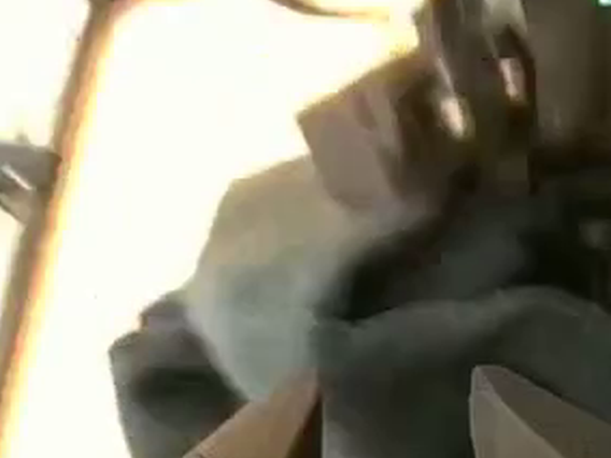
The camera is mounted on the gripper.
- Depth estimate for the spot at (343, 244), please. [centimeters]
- The spot at (343, 244) sits about 18.0 cm away.
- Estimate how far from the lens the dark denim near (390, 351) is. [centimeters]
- Around 16.9 cm.
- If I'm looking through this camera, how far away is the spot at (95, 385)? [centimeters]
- 37.8 cm from the camera.
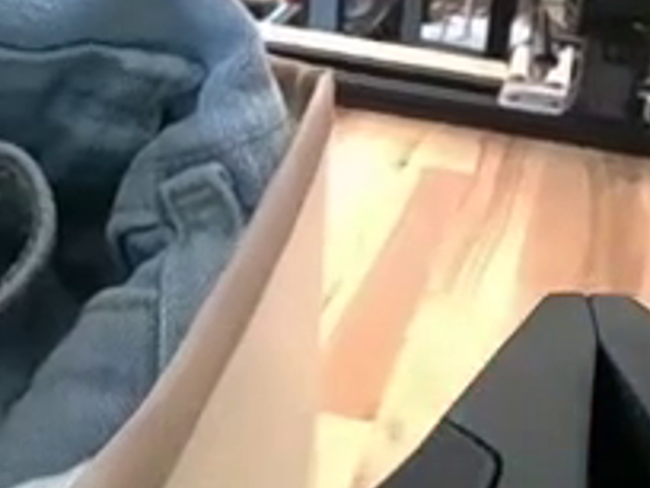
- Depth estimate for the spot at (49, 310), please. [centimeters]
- The spot at (49, 310) sits about 19.3 cm away.
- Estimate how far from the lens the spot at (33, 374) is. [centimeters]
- Around 19.1 cm.
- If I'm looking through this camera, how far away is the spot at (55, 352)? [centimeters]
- 18.4 cm from the camera.
